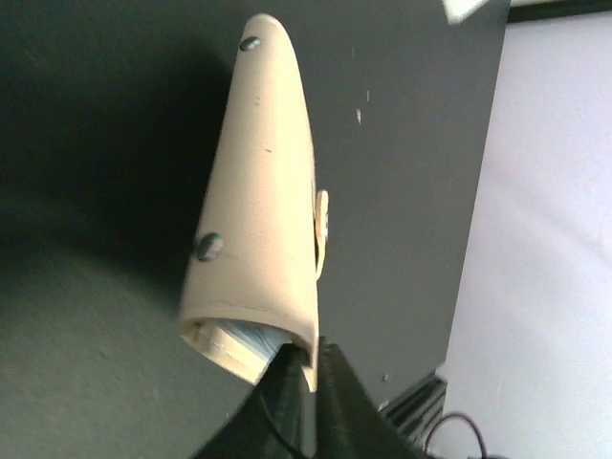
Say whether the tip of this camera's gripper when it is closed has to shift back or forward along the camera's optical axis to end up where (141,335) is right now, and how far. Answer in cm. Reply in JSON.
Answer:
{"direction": "forward", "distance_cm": 2.8}

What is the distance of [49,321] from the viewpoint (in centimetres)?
9.9

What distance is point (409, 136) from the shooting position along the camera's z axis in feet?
1.040

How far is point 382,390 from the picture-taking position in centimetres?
36.2

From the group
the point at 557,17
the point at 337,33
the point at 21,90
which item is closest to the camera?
the point at 21,90

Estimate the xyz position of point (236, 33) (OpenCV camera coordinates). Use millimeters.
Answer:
(-26, -74, 139)

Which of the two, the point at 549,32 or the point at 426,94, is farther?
the point at 549,32

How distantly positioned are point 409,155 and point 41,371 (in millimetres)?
292

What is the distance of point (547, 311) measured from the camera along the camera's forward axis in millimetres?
635

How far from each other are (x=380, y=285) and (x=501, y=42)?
1.929 ft

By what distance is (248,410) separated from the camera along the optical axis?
6.0 centimetres

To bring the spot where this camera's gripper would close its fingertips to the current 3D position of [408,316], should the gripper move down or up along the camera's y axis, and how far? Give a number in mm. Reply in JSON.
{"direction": "down", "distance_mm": 57}

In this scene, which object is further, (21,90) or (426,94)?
(426,94)

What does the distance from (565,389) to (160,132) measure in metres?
0.736

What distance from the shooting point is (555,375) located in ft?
2.023

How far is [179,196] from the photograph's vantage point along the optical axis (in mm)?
128

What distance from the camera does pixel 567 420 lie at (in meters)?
0.601

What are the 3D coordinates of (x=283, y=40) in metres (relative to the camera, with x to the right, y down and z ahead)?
(-0.007, -0.061, 0.118)

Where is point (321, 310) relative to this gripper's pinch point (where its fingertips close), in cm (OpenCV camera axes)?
(0.8, 1.4, 13.3)

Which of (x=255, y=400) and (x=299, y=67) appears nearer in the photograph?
(x=255, y=400)

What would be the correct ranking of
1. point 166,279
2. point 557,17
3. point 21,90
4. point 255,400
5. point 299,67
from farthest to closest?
point 557,17 → point 299,67 → point 166,279 → point 21,90 → point 255,400

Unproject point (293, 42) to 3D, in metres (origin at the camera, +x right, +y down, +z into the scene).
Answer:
(-0.006, -0.085, 0.168)

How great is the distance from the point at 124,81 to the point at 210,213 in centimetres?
5.2

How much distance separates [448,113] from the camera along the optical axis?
412mm

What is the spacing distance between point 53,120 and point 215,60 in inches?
2.38

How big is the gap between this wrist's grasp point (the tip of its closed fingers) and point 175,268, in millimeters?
62

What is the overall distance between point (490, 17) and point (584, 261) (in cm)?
42.0
